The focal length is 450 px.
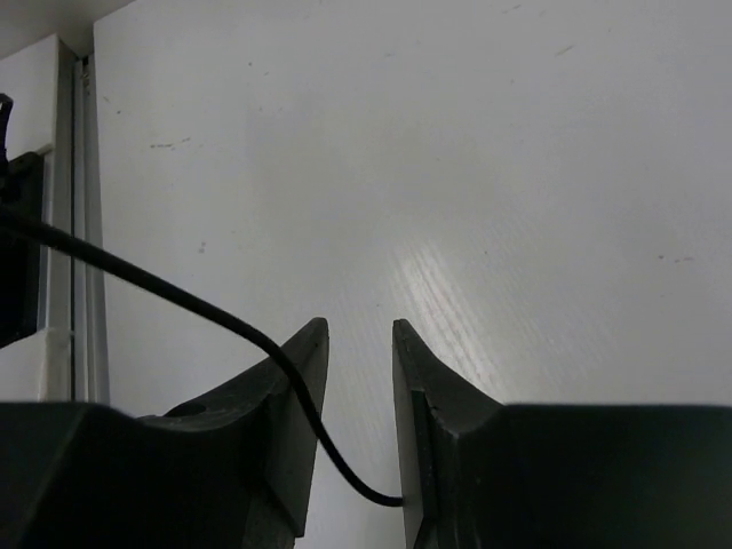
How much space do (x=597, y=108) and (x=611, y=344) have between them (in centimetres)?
15.9

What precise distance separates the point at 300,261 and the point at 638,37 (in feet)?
0.912

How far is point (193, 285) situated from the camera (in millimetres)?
311

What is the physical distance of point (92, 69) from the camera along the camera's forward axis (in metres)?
0.504

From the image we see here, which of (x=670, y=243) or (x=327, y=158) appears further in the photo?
(x=327, y=158)

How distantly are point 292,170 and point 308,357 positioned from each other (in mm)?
251

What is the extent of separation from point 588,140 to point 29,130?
19.97 inches

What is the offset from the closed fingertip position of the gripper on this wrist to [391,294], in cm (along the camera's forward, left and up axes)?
(12.0, -1.5, 0.5)

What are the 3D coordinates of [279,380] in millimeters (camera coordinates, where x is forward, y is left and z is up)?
(91, 20, -22)

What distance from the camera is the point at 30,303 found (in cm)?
33.6

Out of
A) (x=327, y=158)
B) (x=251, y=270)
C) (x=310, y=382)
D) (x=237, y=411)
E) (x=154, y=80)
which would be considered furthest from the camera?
(x=154, y=80)

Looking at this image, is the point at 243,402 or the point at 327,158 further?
the point at 327,158

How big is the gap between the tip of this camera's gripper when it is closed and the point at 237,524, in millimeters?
89

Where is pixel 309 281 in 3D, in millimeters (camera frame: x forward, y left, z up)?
(288, 43, -7)

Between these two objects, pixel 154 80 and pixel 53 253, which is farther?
pixel 154 80

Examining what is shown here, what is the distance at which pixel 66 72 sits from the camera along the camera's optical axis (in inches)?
19.72

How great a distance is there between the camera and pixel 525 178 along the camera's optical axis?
11.01 inches

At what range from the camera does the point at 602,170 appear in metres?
0.269

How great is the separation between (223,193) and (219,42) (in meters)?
0.190

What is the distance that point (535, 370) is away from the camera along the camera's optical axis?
9.04 inches

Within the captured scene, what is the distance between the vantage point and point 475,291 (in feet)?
0.842

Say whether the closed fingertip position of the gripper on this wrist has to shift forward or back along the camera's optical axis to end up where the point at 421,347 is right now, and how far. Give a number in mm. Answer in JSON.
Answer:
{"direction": "back", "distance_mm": 34}

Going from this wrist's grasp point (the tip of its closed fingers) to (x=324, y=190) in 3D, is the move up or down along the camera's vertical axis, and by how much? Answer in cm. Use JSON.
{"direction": "up", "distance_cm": 7.6}

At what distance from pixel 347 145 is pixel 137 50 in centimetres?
30.0

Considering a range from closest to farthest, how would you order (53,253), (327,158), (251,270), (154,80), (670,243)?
1. (670,243)
2. (251,270)
3. (327,158)
4. (53,253)
5. (154,80)

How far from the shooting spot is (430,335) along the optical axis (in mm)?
252

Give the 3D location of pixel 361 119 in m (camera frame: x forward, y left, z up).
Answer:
(0.338, 0.011, 0.114)
